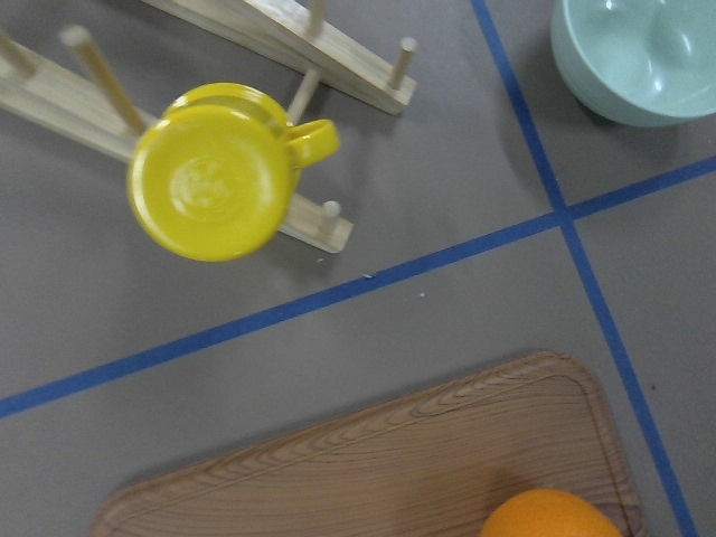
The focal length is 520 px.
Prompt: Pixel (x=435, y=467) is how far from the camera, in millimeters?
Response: About 293 mm

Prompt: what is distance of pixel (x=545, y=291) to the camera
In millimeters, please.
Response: About 328 mm

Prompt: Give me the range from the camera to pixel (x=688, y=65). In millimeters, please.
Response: About 324 mm

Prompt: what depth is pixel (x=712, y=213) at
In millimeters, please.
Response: About 346 mm

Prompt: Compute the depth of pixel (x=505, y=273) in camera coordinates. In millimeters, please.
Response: About 328 mm

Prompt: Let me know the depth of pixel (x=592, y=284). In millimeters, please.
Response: About 331 mm

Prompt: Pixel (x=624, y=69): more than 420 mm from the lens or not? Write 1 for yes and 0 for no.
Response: 0

